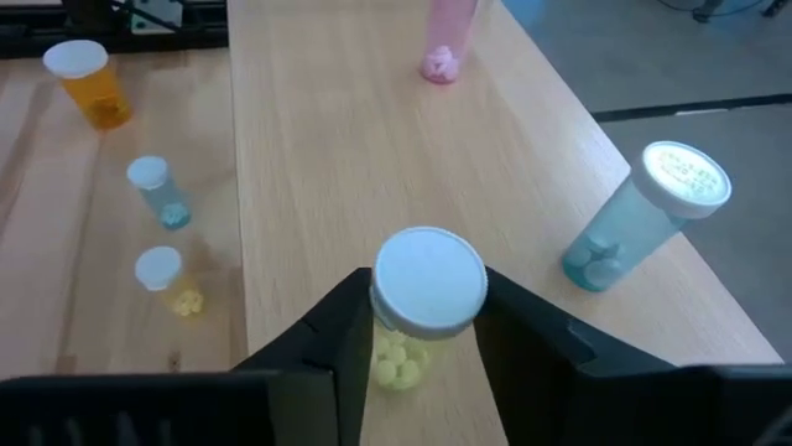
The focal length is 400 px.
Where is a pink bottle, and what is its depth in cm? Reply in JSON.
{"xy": [446, 39], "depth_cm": 21.6}
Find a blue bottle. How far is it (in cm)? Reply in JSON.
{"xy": [637, 216], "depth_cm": 13.1}
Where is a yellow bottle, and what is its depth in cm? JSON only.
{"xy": [415, 311], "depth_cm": 8.5}
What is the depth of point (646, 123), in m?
1.888
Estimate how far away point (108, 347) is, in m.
0.270
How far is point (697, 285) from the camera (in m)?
0.171
